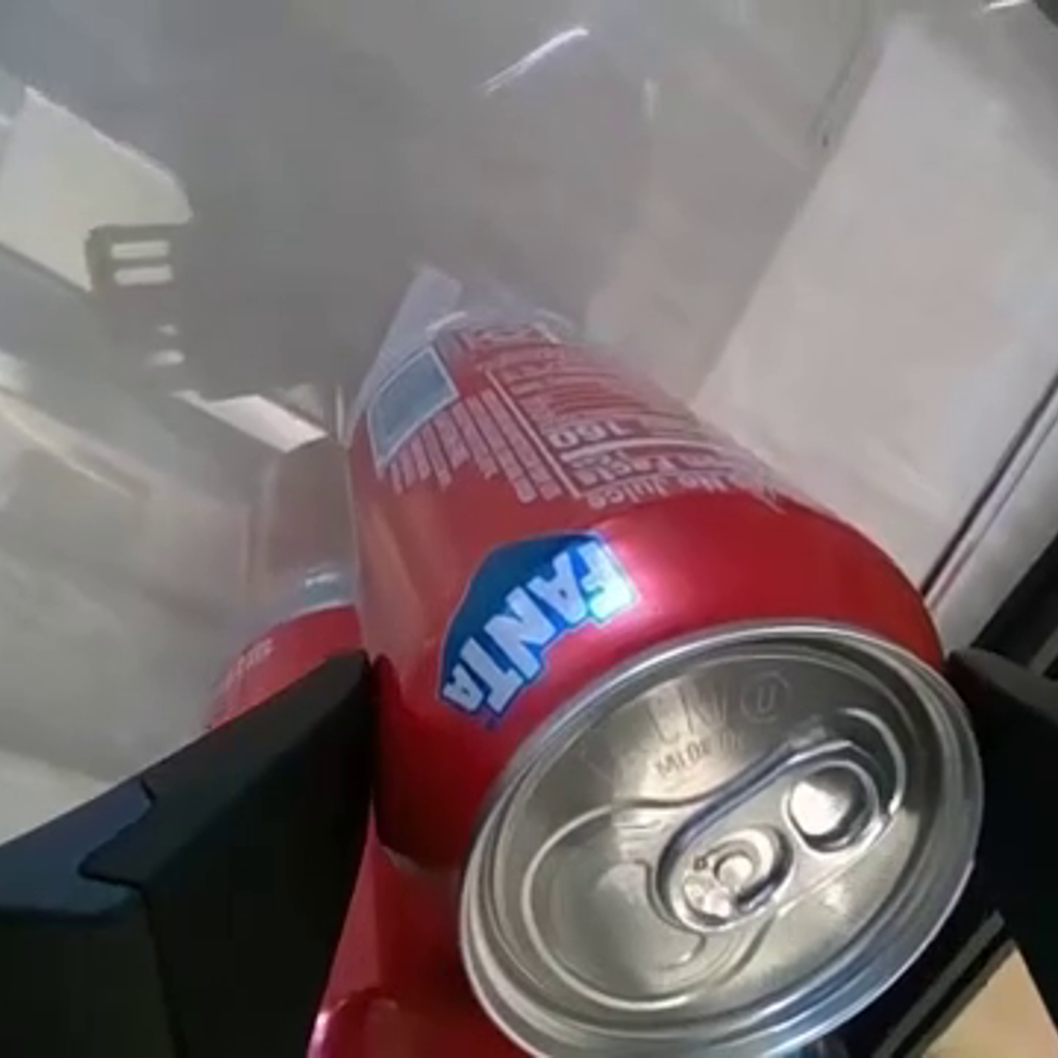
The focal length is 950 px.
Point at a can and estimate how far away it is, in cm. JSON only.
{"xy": [677, 777], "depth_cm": 8.7}
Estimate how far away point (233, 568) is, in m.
0.20
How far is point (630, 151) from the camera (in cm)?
18.8
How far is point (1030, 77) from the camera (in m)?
0.20
